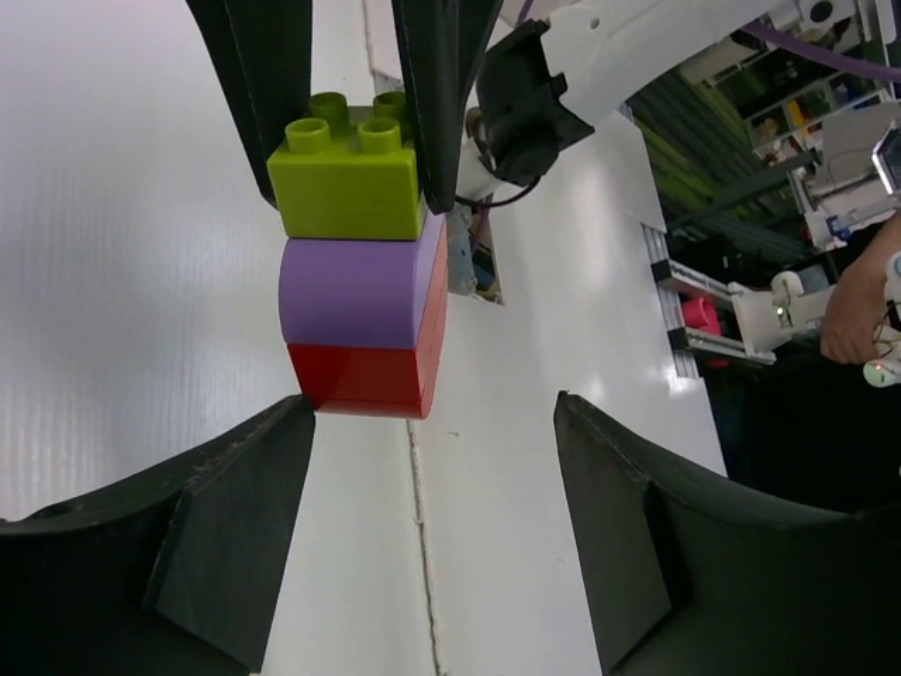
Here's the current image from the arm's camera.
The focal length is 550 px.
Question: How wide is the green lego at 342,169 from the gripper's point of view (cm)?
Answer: 3.2 cm

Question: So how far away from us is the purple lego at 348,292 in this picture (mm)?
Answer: 122 mm

